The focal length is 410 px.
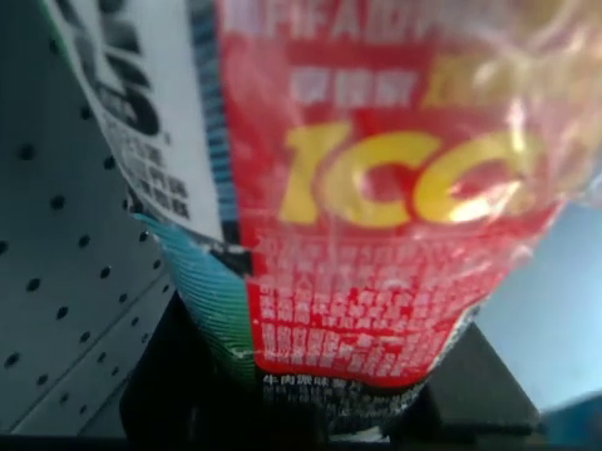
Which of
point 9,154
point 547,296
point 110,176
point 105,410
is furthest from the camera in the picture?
point 547,296

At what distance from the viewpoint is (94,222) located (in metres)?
0.16

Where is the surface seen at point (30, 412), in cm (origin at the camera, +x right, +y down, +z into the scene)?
(-12.2, 8.5, 17.3)

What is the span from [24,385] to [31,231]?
0.08 meters

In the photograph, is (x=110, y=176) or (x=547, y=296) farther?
(x=547, y=296)

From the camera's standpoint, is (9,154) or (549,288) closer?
(9,154)

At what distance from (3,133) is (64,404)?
144 millimetres

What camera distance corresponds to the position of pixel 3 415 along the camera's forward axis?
16.0 centimetres

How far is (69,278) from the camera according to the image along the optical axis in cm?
16.1

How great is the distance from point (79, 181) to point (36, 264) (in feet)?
0.12

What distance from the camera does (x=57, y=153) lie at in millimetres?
131

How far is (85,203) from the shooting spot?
0.497 feet

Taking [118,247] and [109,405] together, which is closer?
[118,247]

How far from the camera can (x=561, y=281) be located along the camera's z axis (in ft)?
1.04

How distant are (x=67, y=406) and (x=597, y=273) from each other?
36.9 centimetres

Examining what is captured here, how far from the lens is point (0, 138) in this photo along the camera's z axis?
0.370 feet

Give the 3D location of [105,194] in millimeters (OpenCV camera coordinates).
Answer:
(-78, -12, 159)

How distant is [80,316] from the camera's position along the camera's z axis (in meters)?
0.18

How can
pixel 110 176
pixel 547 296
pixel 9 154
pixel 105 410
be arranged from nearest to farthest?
1. pixel 9 154
2. pixel 110 176
3. pixel 105 410
4. pixel 547 296

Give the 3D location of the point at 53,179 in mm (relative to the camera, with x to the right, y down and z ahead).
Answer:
(-85, -16, 134)

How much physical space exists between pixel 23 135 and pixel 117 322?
11.5 centimetres

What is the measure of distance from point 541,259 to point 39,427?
1.148 ft

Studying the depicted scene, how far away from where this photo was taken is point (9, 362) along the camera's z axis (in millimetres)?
153
